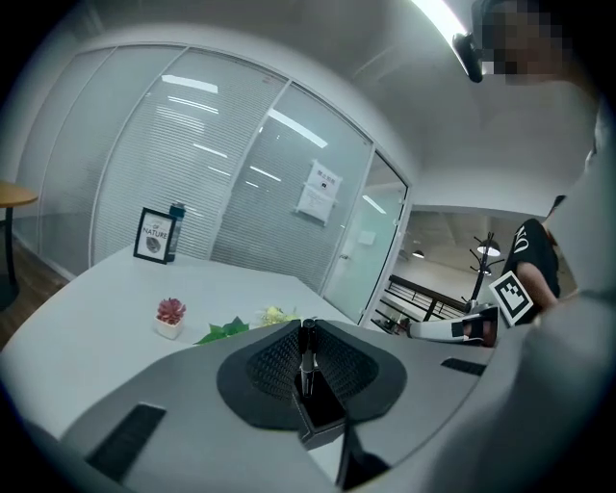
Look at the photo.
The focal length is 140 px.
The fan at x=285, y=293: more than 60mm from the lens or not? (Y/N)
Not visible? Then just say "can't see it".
can't see it
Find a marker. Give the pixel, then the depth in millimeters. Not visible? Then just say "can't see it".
x=306, y=361, 97mm
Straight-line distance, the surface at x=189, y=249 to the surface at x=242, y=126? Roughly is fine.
Somewhere around 1002mm.
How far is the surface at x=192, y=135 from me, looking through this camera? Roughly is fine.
Maybe 722mm.
